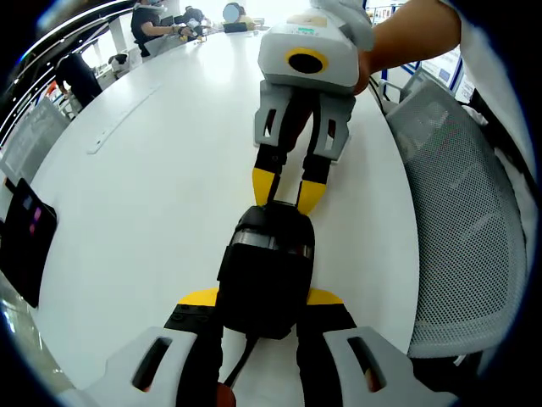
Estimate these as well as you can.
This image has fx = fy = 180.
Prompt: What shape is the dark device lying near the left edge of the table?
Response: It looks flat and roughly rectangular.

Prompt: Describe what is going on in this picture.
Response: Two grippers with yellow tips meet at a black object with a cable, above a large white table. A person's arm is behind the far gripper, and a grey mesh chair stands to the right. Other people and equipment can be seen in the background.

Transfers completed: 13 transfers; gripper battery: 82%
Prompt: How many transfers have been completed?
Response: 13 transfers

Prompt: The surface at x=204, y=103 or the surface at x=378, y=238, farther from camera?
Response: the surface at x=204, y=103

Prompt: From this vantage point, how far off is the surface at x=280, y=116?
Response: about 14.8 centimetres

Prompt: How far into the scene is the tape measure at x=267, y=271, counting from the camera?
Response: about 7.3 centimetres

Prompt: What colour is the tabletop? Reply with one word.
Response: White

